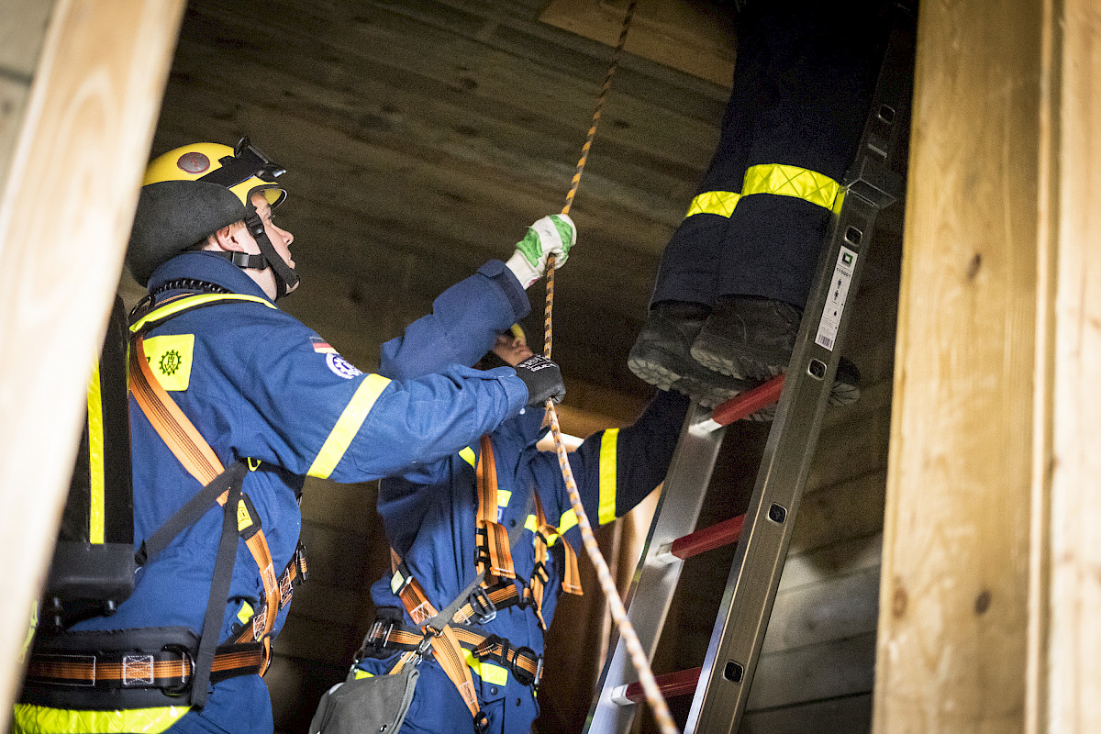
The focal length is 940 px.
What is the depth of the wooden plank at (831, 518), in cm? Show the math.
Endpoints: (788, 555), (884, 471)
Actual size ≈ 41.8 cm
Size in the image = sqrt((884 - 788)^2 + (555 - 471)^2) = 128 px
Distance = focal length * actual size / size in the image = 940 * 41.8 / 128 = 307.0 cm
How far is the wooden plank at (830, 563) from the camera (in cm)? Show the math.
Endpoints: (781, 576), (881, 549)
Actual size ≈ 33.5 cm
Size in the image = sqrt((881 - 781)^2 + (576 - 549)^2) = 104 px
Distance = focal length * actual size / size in the image = 940 * 33.5 / 104 = 302.8 cm
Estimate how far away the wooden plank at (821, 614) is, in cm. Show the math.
Endpoints: (767, 629), (878, 601)
Actual size ≈ 36.4 cm
Size in the image = sqrt((878 - 767)^2 + (629 - 601)^2) = 114 px
Distance = focal length * actual size / size in the image = 940 * 36.4 / 114 = 300.1 cm
